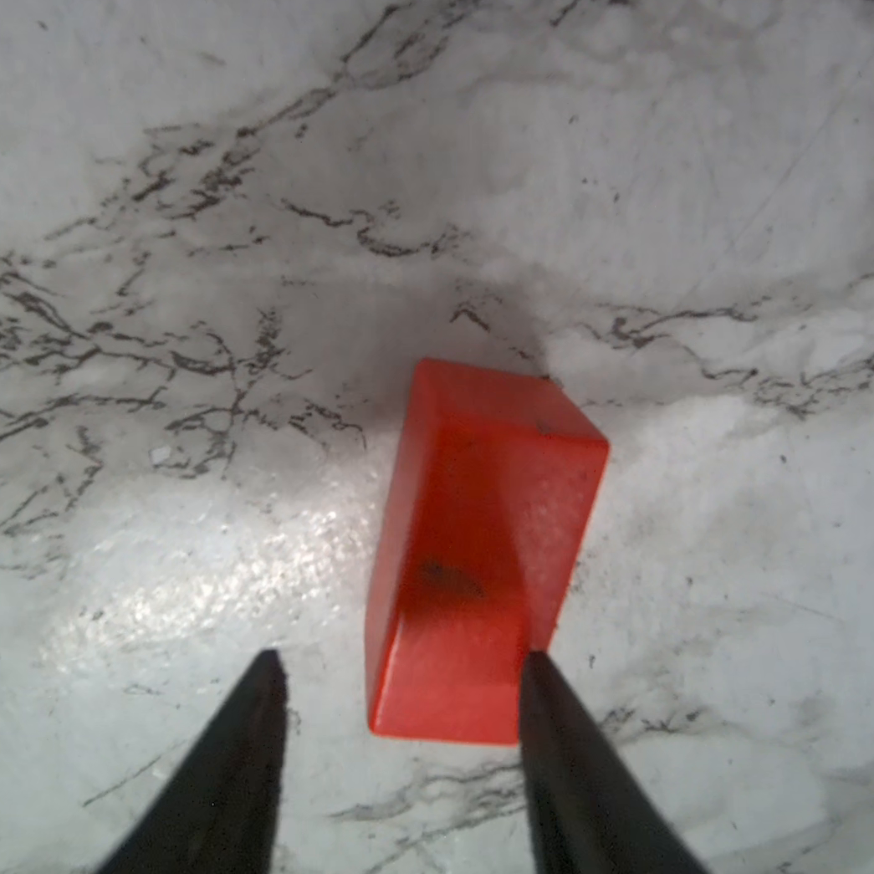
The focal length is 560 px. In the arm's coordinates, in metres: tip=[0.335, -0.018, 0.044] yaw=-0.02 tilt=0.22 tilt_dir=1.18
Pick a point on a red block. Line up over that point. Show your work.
Red block: pixel (483, 544)
Where the gripper would land: (398, 673)
Gap right in the image: about 0.014 m
Gap up in the image: about 0.023 m
Image right, in the arm's axes = (cos(yaw), sin(yaw)) = (cos(-0.02), sin(-0.02)) = (1.000, -0.020)
Image up, in the arm's axes = (-sin(yaw), cos(yaw)) = (0.020, 1.000)
Move = gap right * image right + gap up * image up = 0.014 * (1.000, -0.020) + 0.023 * (0.020, 1.000) = (0.014, 0.023) m
Target = tip + move = (0.335, -0.018) + (0.014, 0.023) = (0.349, 0.005) m
Length of the move = sqrt(0.014^2 + 0.023^2) = 0.027 m
Lined up before moving (within 0.02 m)? 0.027 >= 0.02, so no
